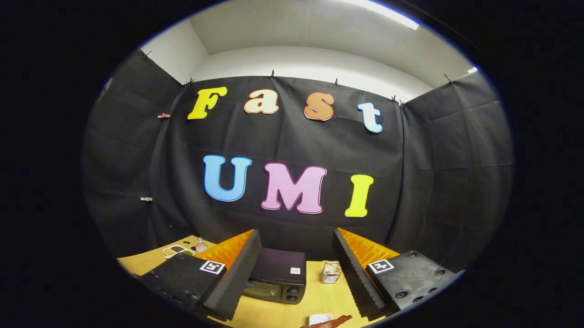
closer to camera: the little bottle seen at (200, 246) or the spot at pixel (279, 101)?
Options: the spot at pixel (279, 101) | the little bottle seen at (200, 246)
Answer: the little bottle seen at (200, 246)
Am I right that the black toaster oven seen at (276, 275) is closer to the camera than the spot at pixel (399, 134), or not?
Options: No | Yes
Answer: Yes
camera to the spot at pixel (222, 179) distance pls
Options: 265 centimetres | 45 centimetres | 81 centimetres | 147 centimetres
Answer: 81 centimetres
